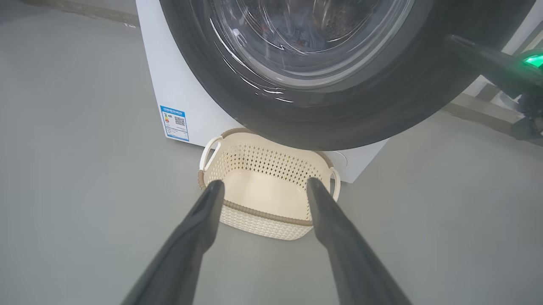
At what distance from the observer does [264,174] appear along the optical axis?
0.594 m

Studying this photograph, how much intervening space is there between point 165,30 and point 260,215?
0.384 meters

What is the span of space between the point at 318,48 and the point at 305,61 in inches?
1.37

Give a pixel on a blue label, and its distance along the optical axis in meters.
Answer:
(174, 123), 0.550 meters

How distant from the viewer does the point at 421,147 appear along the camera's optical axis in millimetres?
869

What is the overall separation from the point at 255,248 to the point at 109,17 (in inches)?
52.30

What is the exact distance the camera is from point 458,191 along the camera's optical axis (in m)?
0.720

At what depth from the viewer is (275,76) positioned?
0.407 meters

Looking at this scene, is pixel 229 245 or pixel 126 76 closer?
pixel 229 245

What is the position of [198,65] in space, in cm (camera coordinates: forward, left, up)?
(38.6, 13.7, 15.6)

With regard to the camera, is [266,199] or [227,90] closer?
[227,90]

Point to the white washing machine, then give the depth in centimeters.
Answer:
[170,85], 46.5 centimeters

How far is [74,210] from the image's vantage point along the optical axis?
1.414 feet

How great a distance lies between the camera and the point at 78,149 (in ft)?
1.749

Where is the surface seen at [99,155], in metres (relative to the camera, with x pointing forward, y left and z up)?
(0.537, 0.457, -0.016)

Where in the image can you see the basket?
(263, 213)

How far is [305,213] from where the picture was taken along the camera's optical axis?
53.0 centimetres

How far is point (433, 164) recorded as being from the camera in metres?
0.803

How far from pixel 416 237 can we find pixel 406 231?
28 millimetres
